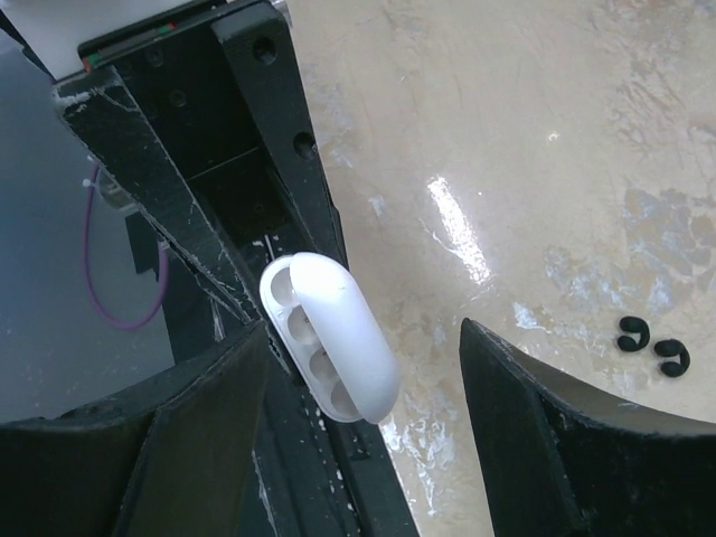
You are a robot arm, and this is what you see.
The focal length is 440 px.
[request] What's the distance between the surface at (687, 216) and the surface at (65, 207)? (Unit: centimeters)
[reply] 58.4 centimeters
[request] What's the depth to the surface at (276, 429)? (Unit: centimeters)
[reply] 35.4 centimeters
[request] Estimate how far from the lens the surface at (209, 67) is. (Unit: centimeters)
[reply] 14.5 centimeters
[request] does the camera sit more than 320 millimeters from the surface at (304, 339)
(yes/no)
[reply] No
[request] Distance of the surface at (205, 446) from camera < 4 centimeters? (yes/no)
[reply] No
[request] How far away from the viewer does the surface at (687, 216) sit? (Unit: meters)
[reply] 0.346 meters
